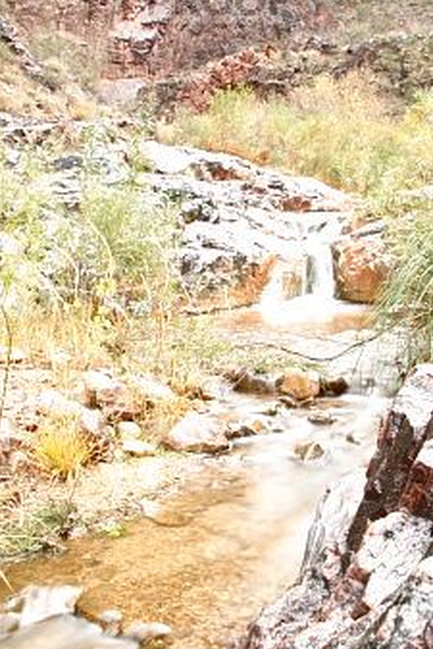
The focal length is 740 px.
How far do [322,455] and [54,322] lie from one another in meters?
1.69

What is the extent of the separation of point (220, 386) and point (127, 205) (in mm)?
1600

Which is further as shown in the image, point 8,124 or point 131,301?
point 8,124

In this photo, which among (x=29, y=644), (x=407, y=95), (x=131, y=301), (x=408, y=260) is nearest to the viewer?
(x=29, y=644)

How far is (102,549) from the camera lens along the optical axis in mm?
2707

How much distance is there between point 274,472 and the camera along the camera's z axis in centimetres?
341

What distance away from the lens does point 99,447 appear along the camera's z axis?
11.2 ft

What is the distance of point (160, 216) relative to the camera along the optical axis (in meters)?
5.28

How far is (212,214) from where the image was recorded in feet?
28.2

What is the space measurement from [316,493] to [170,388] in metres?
1.29

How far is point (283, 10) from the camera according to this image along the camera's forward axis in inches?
905

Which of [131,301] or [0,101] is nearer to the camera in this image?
[131,301]

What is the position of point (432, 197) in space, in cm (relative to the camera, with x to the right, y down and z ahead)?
(128, -75, 441)

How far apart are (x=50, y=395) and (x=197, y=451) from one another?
77 centimetres

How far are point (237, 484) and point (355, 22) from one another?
22.7 m

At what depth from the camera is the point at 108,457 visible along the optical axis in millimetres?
3422

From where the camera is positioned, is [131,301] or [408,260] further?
[131,301]

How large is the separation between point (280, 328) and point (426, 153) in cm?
211

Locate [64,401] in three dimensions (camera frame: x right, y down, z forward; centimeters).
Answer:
(-73, 37, 355)

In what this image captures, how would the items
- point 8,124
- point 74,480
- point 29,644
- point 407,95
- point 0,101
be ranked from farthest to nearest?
point 407,95, point 0,101, point 8,124, point 74,480, point 29,644

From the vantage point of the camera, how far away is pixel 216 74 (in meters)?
16.9

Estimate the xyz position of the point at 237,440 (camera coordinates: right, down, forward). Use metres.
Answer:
(0.11, 0.59, 3.78)

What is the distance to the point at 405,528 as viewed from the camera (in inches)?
50.2
